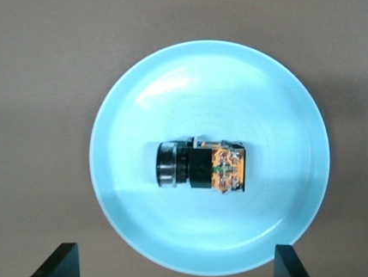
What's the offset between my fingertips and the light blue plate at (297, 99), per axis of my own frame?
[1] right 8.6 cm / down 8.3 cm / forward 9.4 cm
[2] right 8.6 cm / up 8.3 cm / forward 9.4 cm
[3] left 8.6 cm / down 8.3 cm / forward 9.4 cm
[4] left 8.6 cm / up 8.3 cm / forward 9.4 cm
2
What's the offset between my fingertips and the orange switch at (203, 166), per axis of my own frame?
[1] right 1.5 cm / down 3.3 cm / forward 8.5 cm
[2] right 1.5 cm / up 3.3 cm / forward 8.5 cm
2
